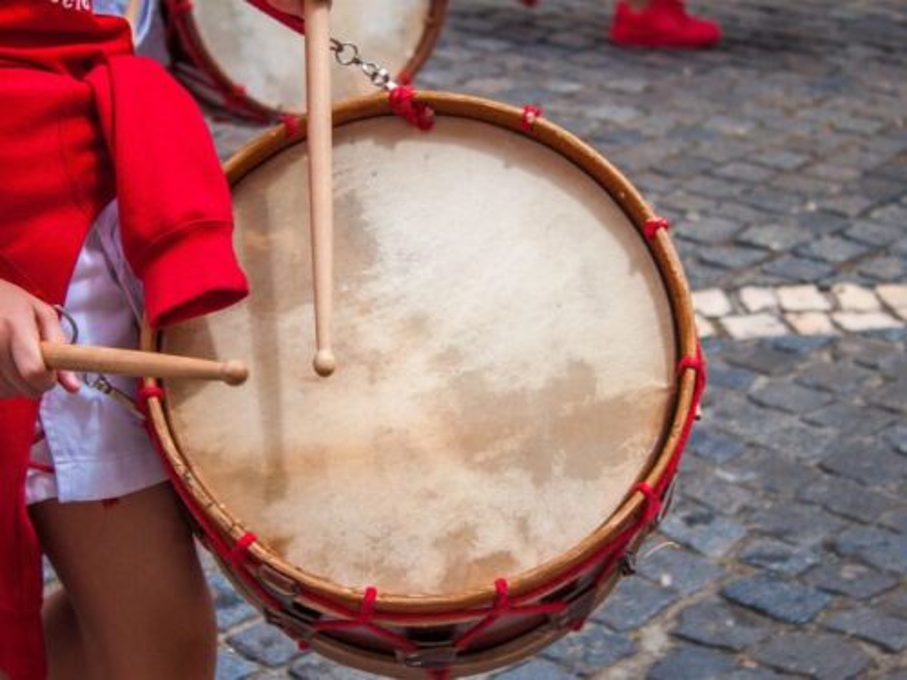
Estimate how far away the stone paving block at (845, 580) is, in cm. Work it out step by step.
Opposite edges: (812, 568), (894, 586)
Physical size ≈ 16.3 cm
Size in the image = √((894 − 812)² + (586 − 568)²) = 84 px
Focal length ≈ 1690 px
Depth = focal length × physical size ÷ size in the image = 1690 × 16.3 ÷ 84 = 327.9 cm
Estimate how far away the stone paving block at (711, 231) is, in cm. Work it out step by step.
Opposite edges: (674, 229), (739, 229)
Physical size ≈ 19.0 cm
Size in the image = 739 − 674 = 65 px
Depth = focal length × physical size ÷ size in the image = 1690 × 19.0 ÷ 65 = 494.0 cm
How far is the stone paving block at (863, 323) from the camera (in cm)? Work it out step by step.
Opposite edges: (834, 322), (902, 322)
Physical size ≈ 17.5 cm
Size in the image = 902 − 834 = 68 px
Depth = focal length × physical size ÷ size in the image = 1690 × 17.5 ÷ 68 = 434.9 cm
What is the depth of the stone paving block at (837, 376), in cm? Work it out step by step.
Opposite edges: (795, 378), (879, 377)
Physical size ≈ 20.4 cm
Size in the image = √((879 − 795)² + (378 − 377)²) = 84 px
Depth = focal length × physical size ÷ size in the image = 1690 × 20.4 ÷ 84 = 410.4 cm
